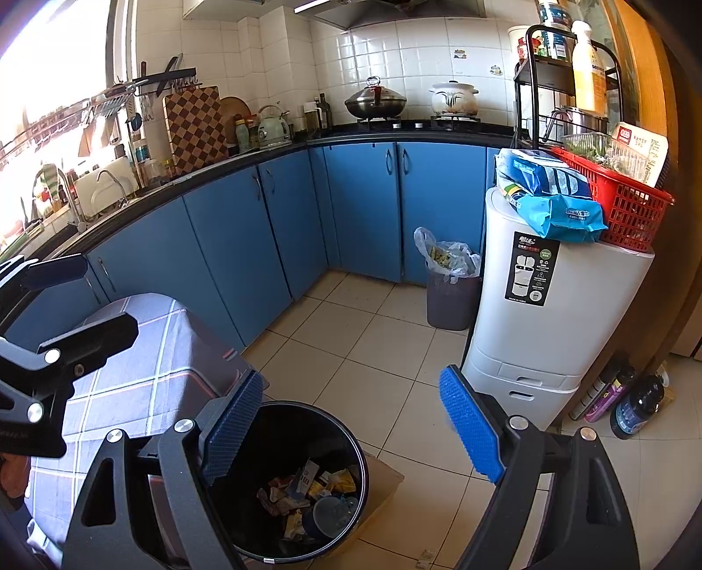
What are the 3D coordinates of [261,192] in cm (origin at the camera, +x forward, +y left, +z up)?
(101.1, 37.0, 43.5)

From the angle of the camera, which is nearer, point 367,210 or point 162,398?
point 162,398

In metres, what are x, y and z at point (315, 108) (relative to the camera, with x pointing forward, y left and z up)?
(1.329, 0.213, 1.143)

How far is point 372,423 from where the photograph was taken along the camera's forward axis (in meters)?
0.84

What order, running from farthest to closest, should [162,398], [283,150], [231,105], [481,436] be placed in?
[231,105], [283,150], [162,398], [481,436]

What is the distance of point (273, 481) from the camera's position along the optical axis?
1.361 ft

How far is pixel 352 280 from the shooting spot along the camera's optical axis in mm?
1530

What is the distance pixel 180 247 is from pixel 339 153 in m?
0.81

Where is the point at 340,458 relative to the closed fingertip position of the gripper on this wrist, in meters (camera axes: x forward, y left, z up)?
(0.280, 0.020, -0.245)

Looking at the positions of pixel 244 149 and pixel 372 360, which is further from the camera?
pixel 244 149

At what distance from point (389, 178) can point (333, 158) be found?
29.6cm

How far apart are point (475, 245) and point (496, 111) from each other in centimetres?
83.0

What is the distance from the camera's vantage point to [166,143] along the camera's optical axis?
0.96m

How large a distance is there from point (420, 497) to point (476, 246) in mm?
1013

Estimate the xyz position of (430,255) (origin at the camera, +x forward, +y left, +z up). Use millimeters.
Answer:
(1024, -315, 165)

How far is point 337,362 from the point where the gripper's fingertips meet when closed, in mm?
972

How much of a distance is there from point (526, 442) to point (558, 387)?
632 mm

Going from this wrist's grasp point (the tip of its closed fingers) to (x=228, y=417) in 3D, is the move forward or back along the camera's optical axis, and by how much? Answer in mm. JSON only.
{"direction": "back", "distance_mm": 48}

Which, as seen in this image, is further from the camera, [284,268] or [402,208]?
[284,268]

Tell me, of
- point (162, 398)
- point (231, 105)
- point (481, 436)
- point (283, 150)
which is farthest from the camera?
point (231, 105)

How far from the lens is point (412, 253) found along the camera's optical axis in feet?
4.20

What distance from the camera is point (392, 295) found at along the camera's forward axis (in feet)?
4.54

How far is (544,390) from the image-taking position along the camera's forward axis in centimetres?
49.7

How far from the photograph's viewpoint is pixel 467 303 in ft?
3.36

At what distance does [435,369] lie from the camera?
0.98 meters

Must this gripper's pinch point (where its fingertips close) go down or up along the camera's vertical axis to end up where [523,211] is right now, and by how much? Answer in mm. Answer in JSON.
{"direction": "up", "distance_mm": 166}

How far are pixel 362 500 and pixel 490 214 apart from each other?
464mm
